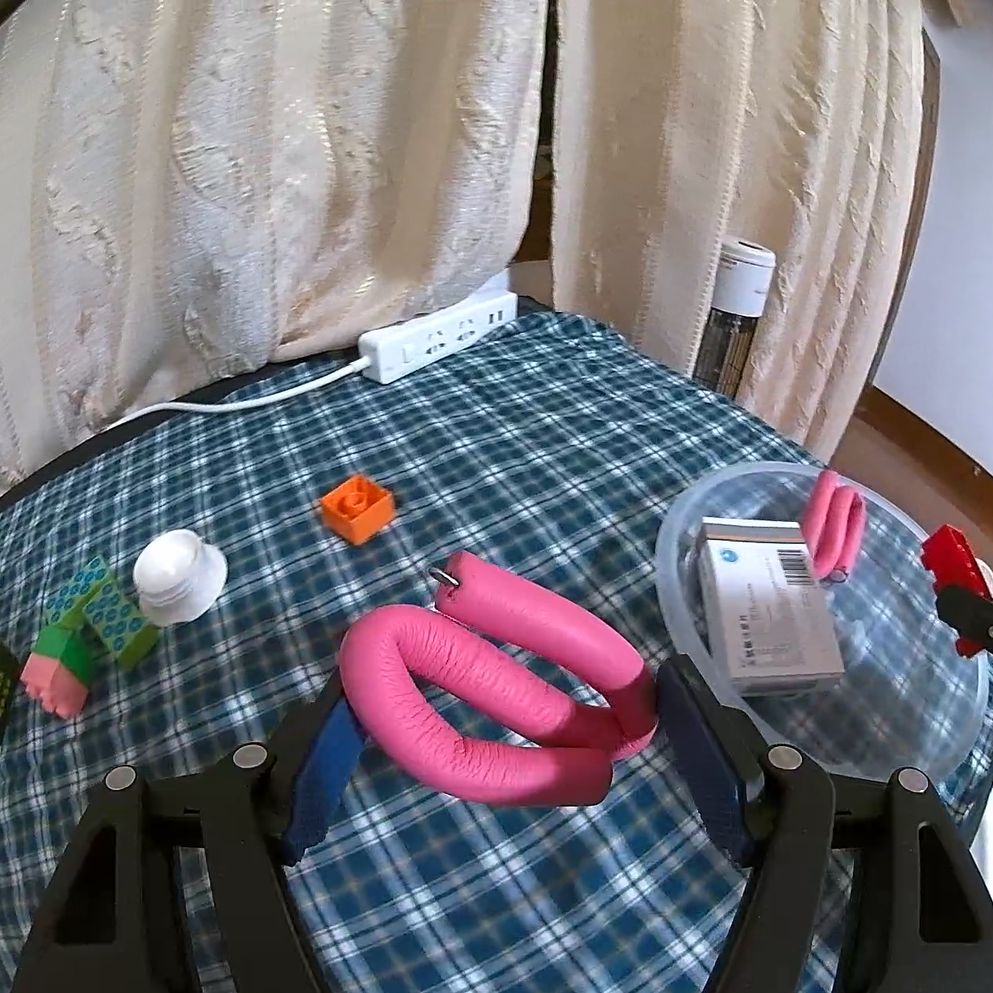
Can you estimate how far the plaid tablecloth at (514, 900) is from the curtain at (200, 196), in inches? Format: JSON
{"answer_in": 18.1}
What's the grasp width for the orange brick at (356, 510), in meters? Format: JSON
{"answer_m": 0.040}
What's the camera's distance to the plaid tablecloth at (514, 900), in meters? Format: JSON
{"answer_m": 0.144}
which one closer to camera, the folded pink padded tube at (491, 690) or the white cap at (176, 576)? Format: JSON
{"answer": "folded pink padded tube"}
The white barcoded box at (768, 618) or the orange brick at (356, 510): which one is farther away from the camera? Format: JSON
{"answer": "orange brick"}
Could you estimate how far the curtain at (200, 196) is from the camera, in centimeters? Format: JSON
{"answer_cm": 23.5}
